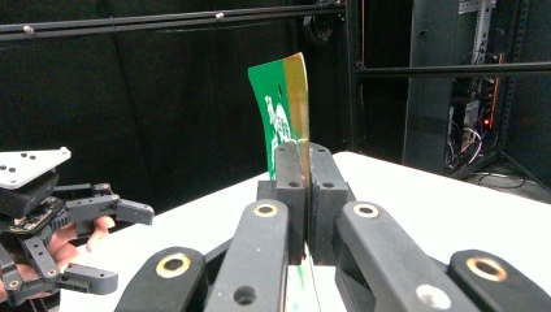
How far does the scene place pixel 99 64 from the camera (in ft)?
3.00

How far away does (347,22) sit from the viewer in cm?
133.9

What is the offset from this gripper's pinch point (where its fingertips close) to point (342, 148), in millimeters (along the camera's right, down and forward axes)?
(374, -46, 1495)

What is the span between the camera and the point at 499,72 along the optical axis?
0.91m

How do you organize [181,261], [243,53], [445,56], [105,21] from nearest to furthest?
[181,261]
[105,21]
[243,53]
[445,56]

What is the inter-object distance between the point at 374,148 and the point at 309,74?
1.892ft

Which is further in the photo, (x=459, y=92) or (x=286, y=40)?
(x=459, y=92)

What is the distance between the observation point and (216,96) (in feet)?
3.77

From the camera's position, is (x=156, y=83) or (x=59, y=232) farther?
(x=156, y=83)

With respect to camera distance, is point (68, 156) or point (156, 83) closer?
point (68, 156)

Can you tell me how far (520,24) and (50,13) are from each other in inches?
82.61

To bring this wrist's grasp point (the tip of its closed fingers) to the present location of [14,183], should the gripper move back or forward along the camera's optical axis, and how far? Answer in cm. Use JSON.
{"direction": "forward", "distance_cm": 10.5}

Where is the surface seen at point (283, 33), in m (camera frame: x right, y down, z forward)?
(0.039, -0.539, 1.240)

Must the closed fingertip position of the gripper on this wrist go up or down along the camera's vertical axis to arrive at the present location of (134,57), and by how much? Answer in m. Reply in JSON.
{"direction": "up", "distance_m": 0.342}

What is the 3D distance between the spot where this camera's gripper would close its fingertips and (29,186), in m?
0.24

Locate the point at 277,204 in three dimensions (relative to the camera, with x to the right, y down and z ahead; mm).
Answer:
(1, 13, 75)

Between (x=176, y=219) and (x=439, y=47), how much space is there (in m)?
1.40

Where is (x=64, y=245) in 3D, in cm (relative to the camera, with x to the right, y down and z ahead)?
(-22.1, 9.4, 29.4)

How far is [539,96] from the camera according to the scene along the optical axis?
1.44 metres

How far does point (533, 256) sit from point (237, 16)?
1.07 m

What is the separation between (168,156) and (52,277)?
0.93 meters

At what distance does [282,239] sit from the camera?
0.06 m

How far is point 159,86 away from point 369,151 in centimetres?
116.5

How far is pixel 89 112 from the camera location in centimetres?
93.5

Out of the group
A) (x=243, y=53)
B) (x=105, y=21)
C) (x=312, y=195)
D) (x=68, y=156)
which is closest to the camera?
(x=312, y=195)

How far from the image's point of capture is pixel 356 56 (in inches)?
55.19

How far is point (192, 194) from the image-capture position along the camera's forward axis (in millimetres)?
1201
